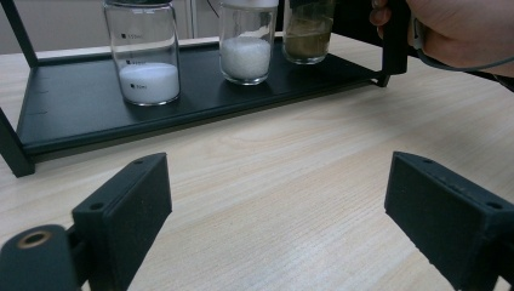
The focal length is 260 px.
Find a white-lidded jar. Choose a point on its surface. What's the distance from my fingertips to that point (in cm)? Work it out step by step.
Where the fingertips would meet: pixel (279, 163), depth ≈ 11.4 cm
White-lidded jar: pixel (246, 15), depth ≈ 24.8 cm
Ahead = object depth − fingertip depth = 24.8 − 11.4 = 13.4 cm
Right of the fingertips ≈ -1.9 cm
Down from the fingertips ≈ -13.1 cm
Distance = √(ahead² + right² + down²) = √(13.4² + (-1.9)² + (-13.1)²) = 18.8 cm
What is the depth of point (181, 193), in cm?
17.2
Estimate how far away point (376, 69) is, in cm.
41.0
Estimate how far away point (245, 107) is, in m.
0.256
